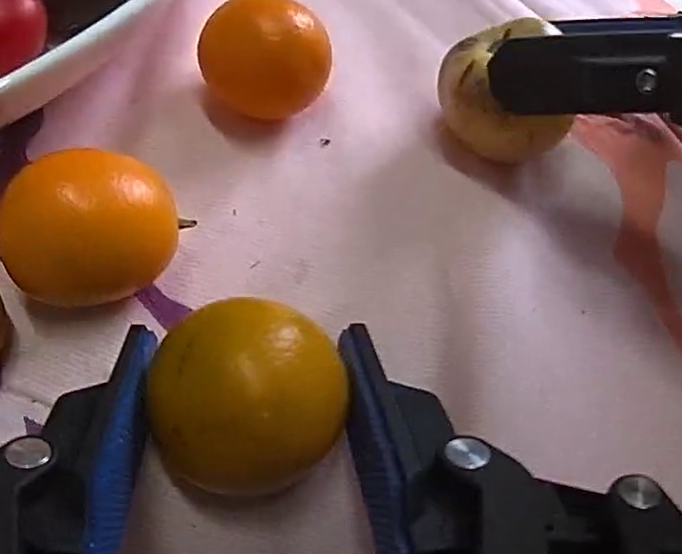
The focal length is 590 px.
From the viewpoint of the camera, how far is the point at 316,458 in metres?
0.100

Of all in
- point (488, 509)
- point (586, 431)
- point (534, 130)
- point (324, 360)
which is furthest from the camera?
point (534, 130)

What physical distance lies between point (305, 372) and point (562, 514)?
0.048m

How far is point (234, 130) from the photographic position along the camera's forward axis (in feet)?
0.531

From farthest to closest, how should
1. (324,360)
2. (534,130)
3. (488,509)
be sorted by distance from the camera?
(534,130)
(324,360)
(488,509)

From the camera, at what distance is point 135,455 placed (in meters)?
0.098

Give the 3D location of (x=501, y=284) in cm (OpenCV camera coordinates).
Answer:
(4.0, 0.2, 14.4)

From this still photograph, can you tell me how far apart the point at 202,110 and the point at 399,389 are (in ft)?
0.346

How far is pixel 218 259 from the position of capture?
0.141 metres

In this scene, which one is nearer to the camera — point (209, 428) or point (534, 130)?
point (209, 428)

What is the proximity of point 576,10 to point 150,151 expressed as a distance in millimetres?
181

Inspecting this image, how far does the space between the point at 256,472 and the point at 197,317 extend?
0.098ft

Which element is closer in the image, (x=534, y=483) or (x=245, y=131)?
(x=534, y=483)

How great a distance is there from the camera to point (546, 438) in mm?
125

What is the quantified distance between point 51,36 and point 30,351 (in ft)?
0.337

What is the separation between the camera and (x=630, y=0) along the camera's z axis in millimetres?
227

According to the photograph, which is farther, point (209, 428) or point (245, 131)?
point (245, 131)

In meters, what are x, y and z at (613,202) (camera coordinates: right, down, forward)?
(0.082, -0.020, 0.161)

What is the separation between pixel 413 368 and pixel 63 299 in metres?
0.078

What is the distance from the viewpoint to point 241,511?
112mm

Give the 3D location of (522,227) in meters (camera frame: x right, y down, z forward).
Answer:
(0.049, -0.012, 0.153)

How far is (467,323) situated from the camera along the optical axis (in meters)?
0.138

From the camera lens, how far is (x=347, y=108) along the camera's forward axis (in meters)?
0.171
